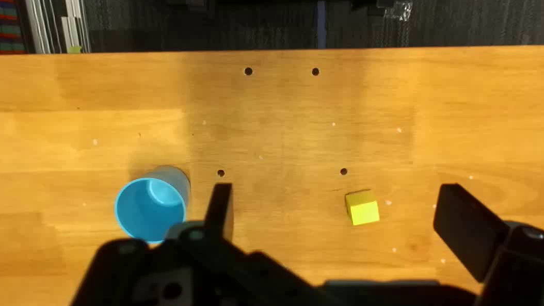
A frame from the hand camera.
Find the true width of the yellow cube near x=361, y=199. Around 0.038 metres
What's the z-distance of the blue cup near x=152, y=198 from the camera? Around 0.506 metres
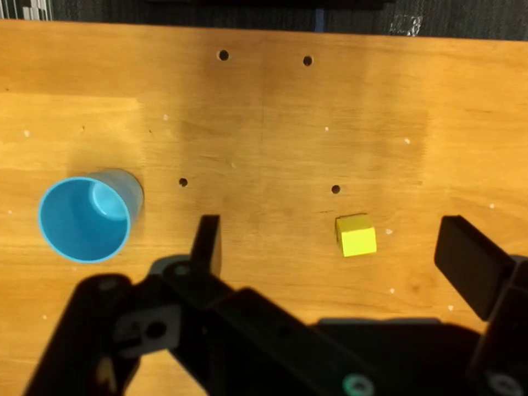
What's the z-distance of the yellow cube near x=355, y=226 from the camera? Around 0.414 metres
